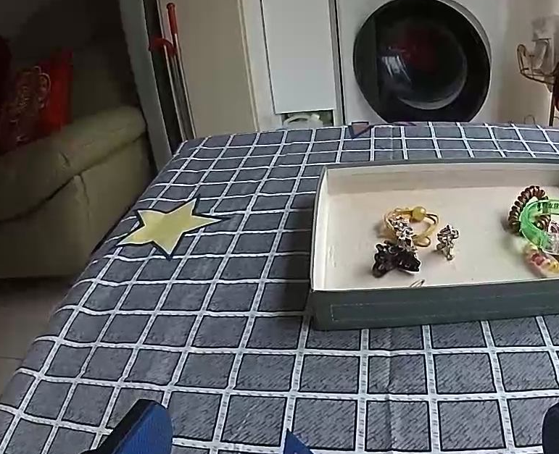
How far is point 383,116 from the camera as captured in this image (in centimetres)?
153.7

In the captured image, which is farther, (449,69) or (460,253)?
(449,69)

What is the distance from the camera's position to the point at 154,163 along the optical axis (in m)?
1.548

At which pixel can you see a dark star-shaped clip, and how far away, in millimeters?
[396,258], 343 millimeters

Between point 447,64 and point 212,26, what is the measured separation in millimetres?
744

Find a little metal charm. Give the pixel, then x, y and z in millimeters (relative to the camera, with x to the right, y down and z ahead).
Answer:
(446, 242), at (137, 11, 350)

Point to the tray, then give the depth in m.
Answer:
(486, 303), 0.278 m

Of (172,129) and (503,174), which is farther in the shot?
(172,129)

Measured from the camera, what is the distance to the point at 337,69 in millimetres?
1549

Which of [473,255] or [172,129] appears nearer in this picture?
[473,255]

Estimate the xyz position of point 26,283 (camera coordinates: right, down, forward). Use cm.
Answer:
(-94.6, 17.8, 146.1)

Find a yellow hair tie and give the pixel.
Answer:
[410, 219]

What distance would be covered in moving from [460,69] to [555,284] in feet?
4.013

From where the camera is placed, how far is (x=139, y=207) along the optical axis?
53.1cm

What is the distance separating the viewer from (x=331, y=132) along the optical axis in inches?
25.38

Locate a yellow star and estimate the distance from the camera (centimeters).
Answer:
[173,224], 48.4 centimeters

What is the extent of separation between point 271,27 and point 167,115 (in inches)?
19.37

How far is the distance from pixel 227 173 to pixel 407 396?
40.3 centimetres

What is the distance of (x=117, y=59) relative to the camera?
147.6cm

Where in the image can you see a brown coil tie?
(526, 208)

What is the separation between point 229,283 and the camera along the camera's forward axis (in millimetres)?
375

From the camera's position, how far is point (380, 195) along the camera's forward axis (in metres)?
0.459

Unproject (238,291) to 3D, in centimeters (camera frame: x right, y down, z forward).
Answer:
(-3.4, 5.2, 36.4)
